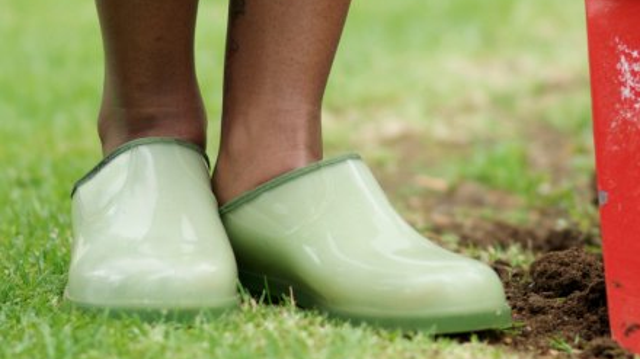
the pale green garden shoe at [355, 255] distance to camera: 154 centimeters
